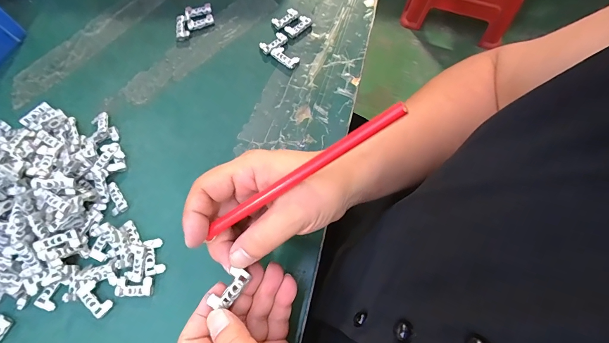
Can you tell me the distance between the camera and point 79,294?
26.6cm

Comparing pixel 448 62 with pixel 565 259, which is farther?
pixel 448 62

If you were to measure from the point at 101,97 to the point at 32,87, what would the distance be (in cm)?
8.0

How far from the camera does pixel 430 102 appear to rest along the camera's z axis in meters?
0.280

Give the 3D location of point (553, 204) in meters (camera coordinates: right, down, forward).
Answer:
(0.116, 0.015, 0.149)

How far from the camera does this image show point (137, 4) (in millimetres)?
385

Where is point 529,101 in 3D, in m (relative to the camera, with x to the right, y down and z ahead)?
(0.135, -0.042, 0.191)

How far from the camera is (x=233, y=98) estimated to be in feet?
1.095

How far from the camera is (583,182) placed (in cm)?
14.2

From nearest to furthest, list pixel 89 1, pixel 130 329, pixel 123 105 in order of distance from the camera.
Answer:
1. pixel 130 329
2. pixel 123 105
3. pixel 89 1

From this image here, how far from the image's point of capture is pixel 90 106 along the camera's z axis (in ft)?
1.113

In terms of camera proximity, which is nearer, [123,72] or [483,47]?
[123,72]

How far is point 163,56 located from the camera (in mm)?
358

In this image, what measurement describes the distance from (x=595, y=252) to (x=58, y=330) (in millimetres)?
366

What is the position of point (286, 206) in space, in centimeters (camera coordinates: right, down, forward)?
(-1.1, 2.1, 19.9)

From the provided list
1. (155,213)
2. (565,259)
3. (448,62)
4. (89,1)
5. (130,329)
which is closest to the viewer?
(565,259)

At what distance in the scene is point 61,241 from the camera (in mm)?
272

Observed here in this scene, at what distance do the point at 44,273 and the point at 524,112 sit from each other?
37.8 centimetres

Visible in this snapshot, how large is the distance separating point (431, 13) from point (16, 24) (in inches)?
50.52

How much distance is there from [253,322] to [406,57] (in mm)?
1221

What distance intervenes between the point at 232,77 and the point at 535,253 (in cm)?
30.4

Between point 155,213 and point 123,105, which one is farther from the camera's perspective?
point 123,105

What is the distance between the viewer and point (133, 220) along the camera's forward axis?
292mm
